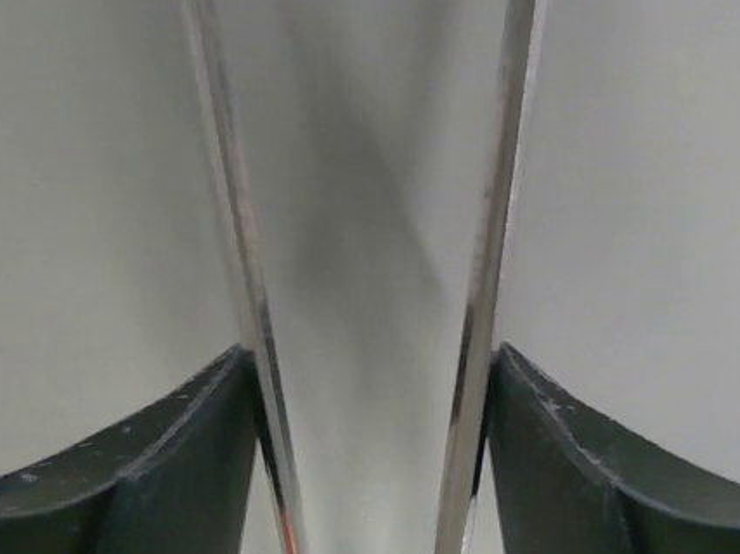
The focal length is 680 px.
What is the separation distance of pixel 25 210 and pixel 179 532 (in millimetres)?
94

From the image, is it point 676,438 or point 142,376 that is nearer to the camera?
point 142,376

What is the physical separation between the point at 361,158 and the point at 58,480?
10.0 centimetres

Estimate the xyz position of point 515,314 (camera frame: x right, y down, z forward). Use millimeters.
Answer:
(37, 10, 174)

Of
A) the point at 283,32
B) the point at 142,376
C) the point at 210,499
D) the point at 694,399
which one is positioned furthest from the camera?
the point at 694,399

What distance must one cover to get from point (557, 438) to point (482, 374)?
8.1 centimetres

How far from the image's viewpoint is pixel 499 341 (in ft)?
0.578

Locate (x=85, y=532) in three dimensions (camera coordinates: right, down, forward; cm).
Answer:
(-2.5, 2.3, 6.1)

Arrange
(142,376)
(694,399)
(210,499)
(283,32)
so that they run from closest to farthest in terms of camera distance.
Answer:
1. (210,499)
2. (283,32)
3. (142,376)
4. (694,399)

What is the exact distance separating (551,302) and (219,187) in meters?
0.088

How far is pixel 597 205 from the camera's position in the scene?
0.166 m

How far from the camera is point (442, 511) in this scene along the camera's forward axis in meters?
0.196

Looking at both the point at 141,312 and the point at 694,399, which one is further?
the point at 694,399

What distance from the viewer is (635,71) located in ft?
0.512

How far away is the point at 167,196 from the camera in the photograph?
154mm

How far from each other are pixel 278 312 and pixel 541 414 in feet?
0.269

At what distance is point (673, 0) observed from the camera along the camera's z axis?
152mm

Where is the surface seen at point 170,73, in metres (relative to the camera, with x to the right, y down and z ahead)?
(-0.042, -0.043, 0.145)

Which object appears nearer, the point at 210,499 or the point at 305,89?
the point at 210,499

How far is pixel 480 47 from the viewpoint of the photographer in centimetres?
15.0

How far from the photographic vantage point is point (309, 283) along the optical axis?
0.545ft

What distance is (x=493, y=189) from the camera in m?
0.162

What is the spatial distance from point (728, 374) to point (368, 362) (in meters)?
0.105
